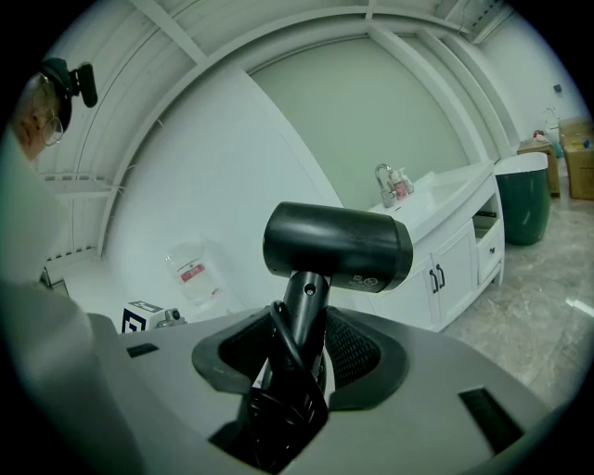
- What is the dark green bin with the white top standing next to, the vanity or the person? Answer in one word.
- Vanity
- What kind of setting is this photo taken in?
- It is an indoor room with white walls, a sink cabinet and a shiny grey floor.
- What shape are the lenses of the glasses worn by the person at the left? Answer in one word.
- Round
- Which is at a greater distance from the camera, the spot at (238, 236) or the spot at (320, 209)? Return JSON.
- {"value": "spot at (238, 236)"}
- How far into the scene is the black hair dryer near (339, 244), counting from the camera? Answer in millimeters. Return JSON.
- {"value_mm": 104}
